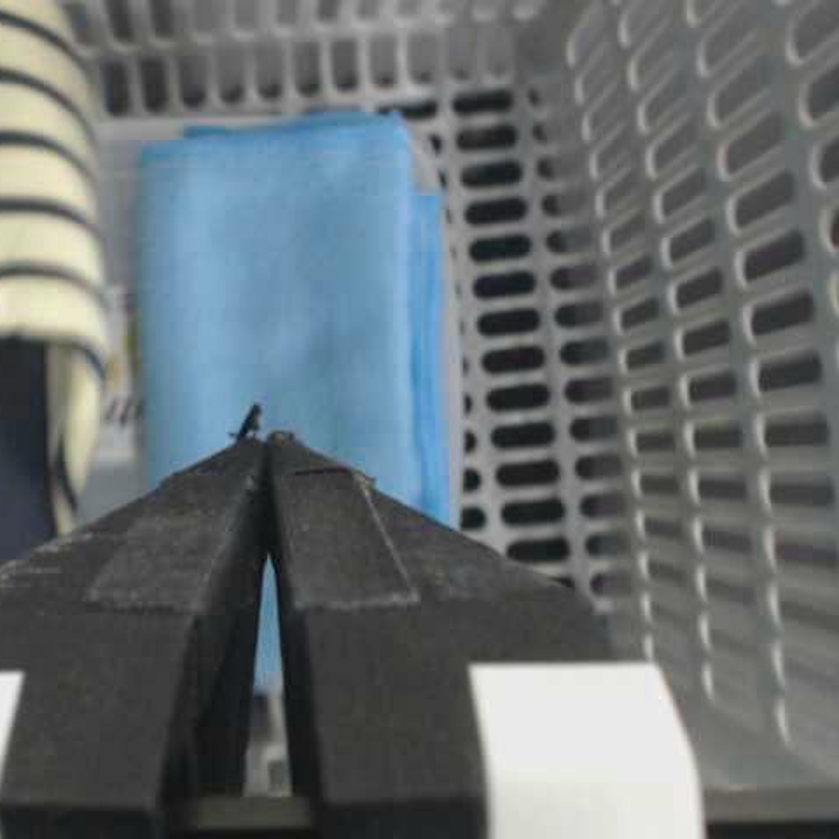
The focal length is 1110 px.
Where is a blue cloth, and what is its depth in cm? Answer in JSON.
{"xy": [284, 298], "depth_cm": 31.4}
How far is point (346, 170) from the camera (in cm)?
31.7
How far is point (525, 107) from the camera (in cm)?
42.3
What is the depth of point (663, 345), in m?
0.389
